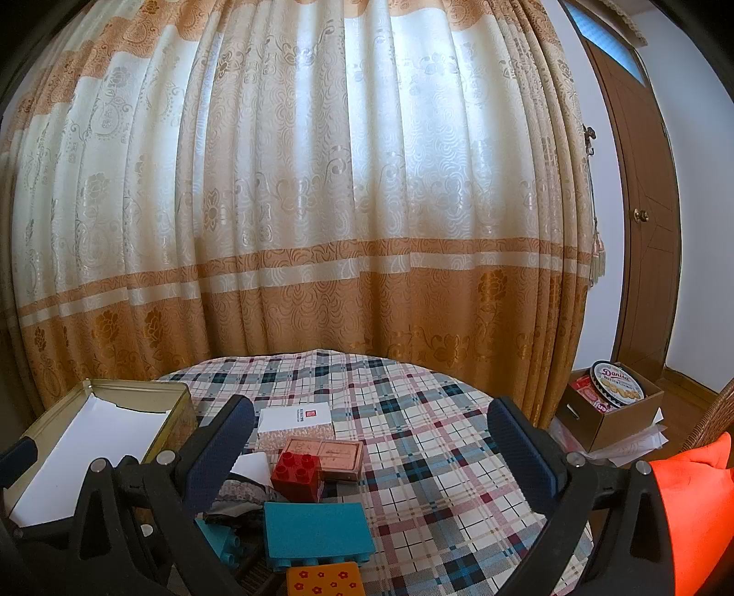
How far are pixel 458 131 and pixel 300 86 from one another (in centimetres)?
34.5

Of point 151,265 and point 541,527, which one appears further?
point 151,265

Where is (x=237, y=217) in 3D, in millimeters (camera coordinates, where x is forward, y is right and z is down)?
(450, -241, -178)

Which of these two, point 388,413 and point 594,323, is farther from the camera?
point 594,323

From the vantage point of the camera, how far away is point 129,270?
15.99 inches

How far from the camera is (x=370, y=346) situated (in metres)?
0.579

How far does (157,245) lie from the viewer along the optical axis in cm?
47.8

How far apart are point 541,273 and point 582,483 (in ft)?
2.029

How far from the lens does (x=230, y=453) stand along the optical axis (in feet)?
0.257

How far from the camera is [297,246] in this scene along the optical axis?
0.478m

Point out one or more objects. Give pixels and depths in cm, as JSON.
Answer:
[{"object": "red brick", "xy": [296, 474], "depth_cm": 17.4}]

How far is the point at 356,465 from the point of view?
21.1cm

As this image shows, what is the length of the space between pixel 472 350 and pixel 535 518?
21.82 inches

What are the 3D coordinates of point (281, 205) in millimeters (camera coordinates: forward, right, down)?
(451, -156, -194)

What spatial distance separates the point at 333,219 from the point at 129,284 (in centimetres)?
43.6

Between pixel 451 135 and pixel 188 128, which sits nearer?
pixel 188 128

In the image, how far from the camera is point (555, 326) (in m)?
0.593

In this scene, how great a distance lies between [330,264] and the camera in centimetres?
47.1
